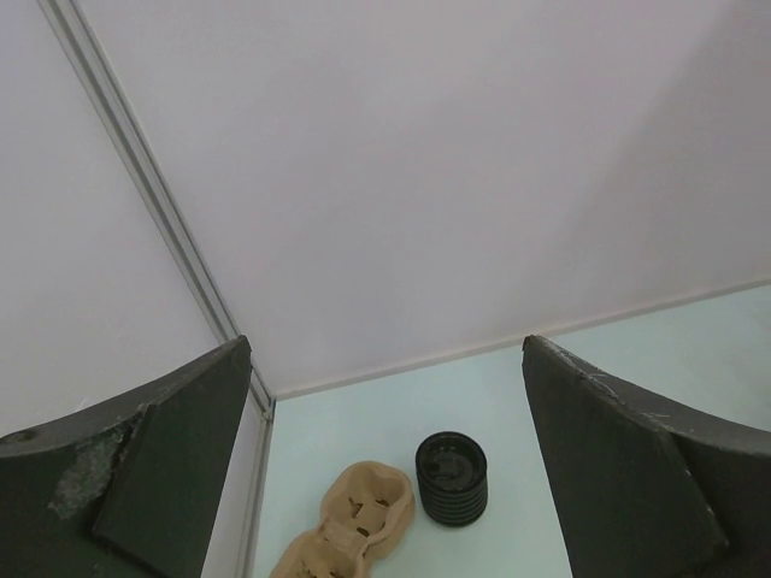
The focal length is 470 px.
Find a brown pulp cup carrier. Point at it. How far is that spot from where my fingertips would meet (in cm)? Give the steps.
Where the fingertips would meet: pixel (383, 348), depth ≈ 14.9 cm
Brown pulp cup carrier: pixel (368, 506), depth ≈ 62.2 cm
Forward = object depth - fingertip depth = 62.2 - 14.9 = 47.3 cm
Right of the fingertips ≈ -2.7 cm
Down from the fingertips ≈ 26.6 cm
Straight-line distance = √(forward² + right² + down²) = √(47.3² + (-2.7)² + 26.6²) = 54.3 cm
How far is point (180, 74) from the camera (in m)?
0.603
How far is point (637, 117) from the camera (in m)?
0.695
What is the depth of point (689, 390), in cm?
70.3
